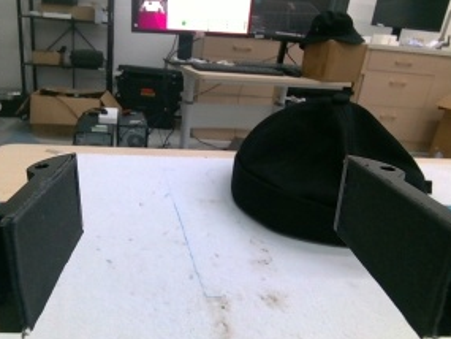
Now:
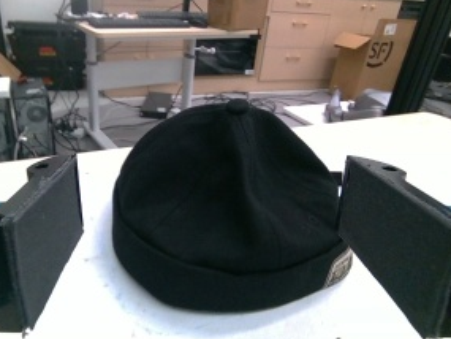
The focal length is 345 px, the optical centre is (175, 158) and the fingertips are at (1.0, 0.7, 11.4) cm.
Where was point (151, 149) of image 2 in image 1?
[269, 126]
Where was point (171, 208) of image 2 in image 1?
[282, 165]
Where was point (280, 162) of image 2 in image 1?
[372, 146]
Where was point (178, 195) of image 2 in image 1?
[287, 158]
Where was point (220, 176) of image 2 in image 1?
[323, 147]
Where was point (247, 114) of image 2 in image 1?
[348, 105]
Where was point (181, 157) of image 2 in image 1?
[293, 132]
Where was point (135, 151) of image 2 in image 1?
[255, 130]
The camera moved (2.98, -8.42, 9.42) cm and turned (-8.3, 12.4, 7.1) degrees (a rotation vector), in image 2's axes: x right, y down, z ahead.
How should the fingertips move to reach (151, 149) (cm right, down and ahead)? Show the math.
Same point in image 1: (269, 126)
Lens distortion: small
Corrected for the turn = (269, 126) rotated by (8.3, -12.4, -7.1) degrees = (186, 70)
Shift in y = 70 - 149 = -79 px
Pixels from centre = 70 - 158 = -88 px
Depth = (focal length * move down - pixels from centre * move ahead) / shift = (345 * (-8.42) - (-88) * 9.42) / (-79) = (-2904.9 - (-828.96)) / (-79) = -2075.94 / (-79) = 26.3 cm
Right of the camera = (x - centre x) * depth / focal length = (151 - 175) * 26.3 / 345 = -1.8 cm
Down from the camera = (y - centre y) * depth / focal length = (149 - 158) * 26.3 / 345 = -0.7 cm
From the fingertips = (right, down, depth) - fingertips = (-1.8, -0.7, 26.3) - (1.0, 0.7, 11.4) = (-2.8, -1.4, 14.9) cm
Between the fingers? no
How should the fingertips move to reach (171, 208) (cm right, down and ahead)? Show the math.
Same point in image 1: (282, 165)
Lens distortion: small
Corrected for the turn = (282, 165) rotated by (8.3, -12.4, -7.1) degrees = (202, 107)
Shift in y = 107 - 208 = -101 px
Pixels from centre = 107 - 158 = -51 px
Depth = (focal length * move down - pixels from centre * move ahead) / shift = (345 * (-8.42) - (-51) * 9.42) / (-101) = (-2904.9 - (-480.42)) / (-101) = -2424.48 / (-101) = 24.0 cm
Right of the camera = (x - centre x) * depth / focal length = (171 - 175) * 24.0 / 345 = -0.3 cm
Down from the camera = (y - centre y) * depth / focal length = (208 - 158) * 24.0 / 345 = 3.5 cm
From the fingertips = (right, down, depth) - fingertips = (-0.3, 3.5, 24.0) - (1.0, 0.7, 11.4) = (-1.3, 2.8, 12.6) cm
Between the fingers? no
